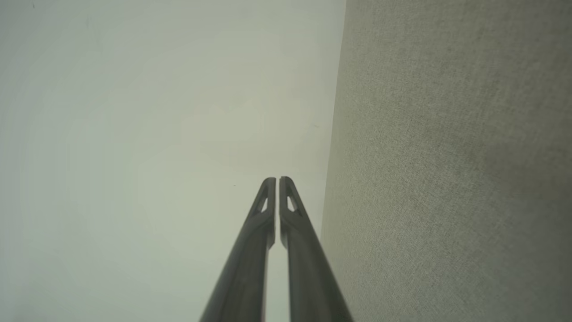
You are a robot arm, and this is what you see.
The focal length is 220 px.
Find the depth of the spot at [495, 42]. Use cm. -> I'd say 11.7 centimetres.
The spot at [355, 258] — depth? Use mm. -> 321 millimetres from the camera.
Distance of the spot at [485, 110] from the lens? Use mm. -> The spot at [485, 110] sits about 127 millimetres away.
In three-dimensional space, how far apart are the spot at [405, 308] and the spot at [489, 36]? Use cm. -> Just about 23.1 centimetres.
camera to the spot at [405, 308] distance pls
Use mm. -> 212 millimetres or so.
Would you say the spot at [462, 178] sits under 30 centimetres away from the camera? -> yep
